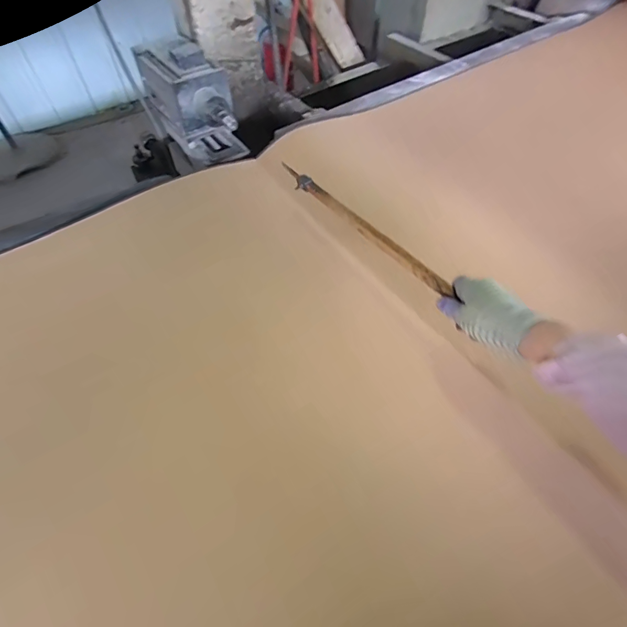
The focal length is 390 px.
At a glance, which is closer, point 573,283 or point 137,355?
point 137,355

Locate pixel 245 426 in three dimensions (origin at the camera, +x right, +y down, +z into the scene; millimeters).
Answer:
(-97, 162, 564)

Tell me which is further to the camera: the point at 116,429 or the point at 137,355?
the point at 137,355

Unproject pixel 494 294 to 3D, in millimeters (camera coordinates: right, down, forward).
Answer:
(217, -23, 472)

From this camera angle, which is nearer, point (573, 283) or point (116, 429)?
point (116, 429)

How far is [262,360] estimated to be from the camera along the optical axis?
61.5cm

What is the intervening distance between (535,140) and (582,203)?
1.044ft

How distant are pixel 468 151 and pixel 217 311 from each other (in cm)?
100.8

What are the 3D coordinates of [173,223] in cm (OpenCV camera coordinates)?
(-21.4, -13.8, 60.3)

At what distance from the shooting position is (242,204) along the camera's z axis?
0.777 meters

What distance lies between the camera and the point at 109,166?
222.4cm

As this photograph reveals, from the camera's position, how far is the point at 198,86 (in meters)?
0.964

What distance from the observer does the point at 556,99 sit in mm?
1338

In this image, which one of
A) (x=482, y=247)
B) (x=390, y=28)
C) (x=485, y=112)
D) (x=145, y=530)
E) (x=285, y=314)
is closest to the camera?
(x=145, y=530)

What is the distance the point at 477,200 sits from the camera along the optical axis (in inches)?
46.99

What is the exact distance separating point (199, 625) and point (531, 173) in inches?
50.44

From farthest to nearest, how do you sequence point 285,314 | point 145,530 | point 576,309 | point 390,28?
point 390,28 → point 576,309 → point 285,314 → point 145,530

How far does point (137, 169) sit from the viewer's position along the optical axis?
189.0cm

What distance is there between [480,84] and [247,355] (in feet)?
4.241

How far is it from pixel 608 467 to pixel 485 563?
0.716ft

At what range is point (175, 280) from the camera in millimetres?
585

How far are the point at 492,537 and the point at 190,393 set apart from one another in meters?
0.456

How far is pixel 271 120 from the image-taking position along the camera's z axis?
4.386 ft
